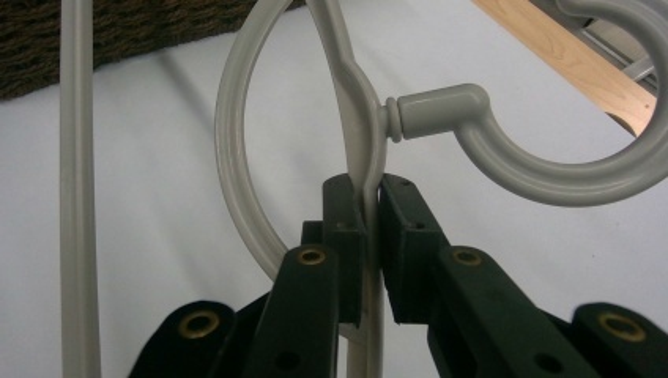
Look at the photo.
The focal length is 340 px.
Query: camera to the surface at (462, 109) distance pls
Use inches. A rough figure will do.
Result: Its depth is about 3 inches.
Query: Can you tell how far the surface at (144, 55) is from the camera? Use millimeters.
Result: It's 282 millimeters away.
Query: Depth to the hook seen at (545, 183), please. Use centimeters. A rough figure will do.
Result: 9 centimeters, roughly.
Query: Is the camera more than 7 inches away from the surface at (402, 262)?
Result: No
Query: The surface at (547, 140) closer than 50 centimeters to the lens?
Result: Yes
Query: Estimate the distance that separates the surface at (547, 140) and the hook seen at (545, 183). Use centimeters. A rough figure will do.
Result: That's roughly 24 centimeters.
